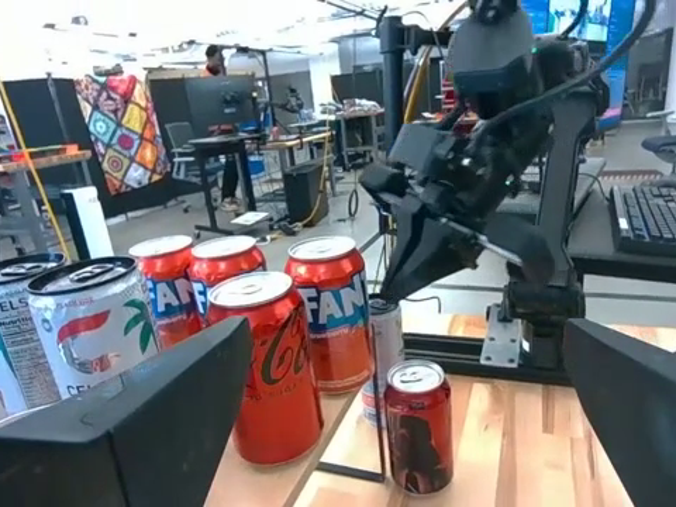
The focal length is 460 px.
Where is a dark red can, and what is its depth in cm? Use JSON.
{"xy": [416, 421], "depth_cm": 42.2}
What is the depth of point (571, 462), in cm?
47.3
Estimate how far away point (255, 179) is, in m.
5.08
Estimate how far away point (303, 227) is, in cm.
445.6
